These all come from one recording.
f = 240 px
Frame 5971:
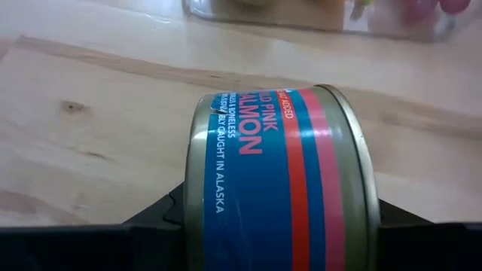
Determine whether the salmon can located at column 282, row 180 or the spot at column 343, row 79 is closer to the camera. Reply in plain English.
The salmon can located at column 282, row 180 is closer.

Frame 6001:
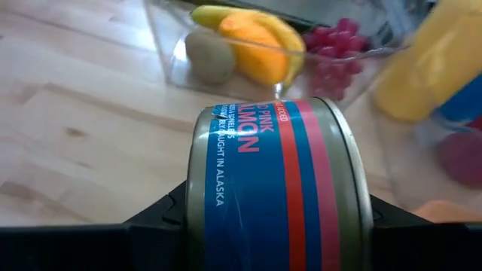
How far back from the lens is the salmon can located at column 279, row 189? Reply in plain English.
2.6 in, roughly.

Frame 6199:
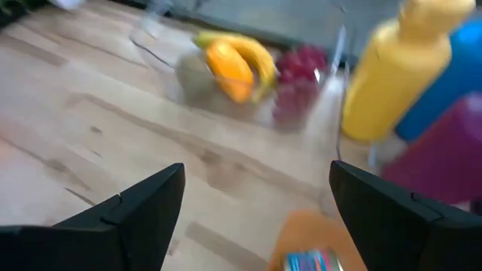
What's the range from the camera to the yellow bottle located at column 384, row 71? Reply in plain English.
Its depth is about 9.2 in.

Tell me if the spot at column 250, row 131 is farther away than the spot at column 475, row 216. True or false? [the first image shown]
False

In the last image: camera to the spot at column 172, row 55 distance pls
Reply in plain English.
Somewhere near 17.4 in.

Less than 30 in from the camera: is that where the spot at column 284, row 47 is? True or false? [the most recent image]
True

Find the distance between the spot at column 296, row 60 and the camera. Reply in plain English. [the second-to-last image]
About 10.8 in.

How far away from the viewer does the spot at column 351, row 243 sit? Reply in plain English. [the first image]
It's about 2.4 in away.

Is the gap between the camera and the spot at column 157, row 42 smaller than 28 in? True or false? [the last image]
True

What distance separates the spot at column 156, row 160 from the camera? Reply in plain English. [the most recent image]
It's about 12.9 in away.

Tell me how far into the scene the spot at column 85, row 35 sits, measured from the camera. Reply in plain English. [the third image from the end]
Depth: 7.5 in.

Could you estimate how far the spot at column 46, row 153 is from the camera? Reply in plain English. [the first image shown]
Roughly 6.2 in from the viewpoint.

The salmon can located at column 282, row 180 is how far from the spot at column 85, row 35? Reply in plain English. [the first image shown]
Close to 8.0 in.

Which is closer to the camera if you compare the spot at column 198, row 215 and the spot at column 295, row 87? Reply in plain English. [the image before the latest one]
The nearer one is the spot at column 198, row 215.

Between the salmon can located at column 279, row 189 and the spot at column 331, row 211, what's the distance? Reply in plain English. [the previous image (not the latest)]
They're about 0.6 in apart.

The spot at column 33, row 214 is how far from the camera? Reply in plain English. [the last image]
Its depth is about 11.5 in.

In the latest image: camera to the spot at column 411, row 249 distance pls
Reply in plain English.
Its depth is about 2.5 in.

